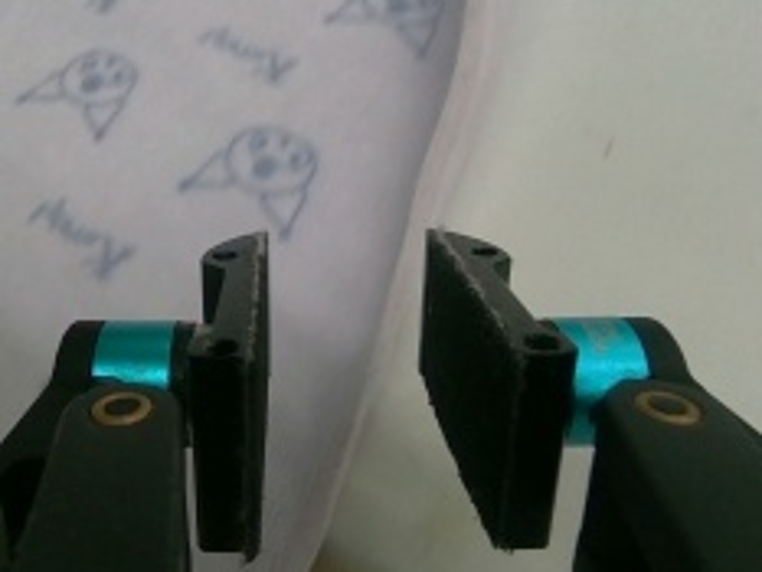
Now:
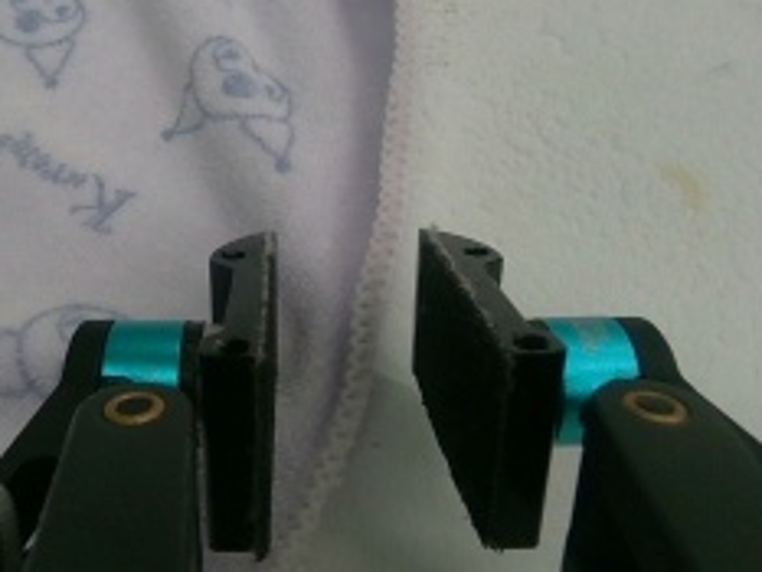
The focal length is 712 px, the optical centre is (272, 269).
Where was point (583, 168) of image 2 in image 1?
out of view
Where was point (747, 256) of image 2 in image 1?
out of view
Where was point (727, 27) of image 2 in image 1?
out of view
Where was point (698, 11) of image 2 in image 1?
out of view
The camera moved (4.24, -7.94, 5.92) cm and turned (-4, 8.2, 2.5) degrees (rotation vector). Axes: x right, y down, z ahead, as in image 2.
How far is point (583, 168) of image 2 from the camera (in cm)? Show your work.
Match in image 1: out of view, so can't triangulate
Depth by eye ≈ 13.3 cm
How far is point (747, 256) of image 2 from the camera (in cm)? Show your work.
Match in image 1: out of view, so can't triangulate
Depth by eye ≈ 12.5 cm
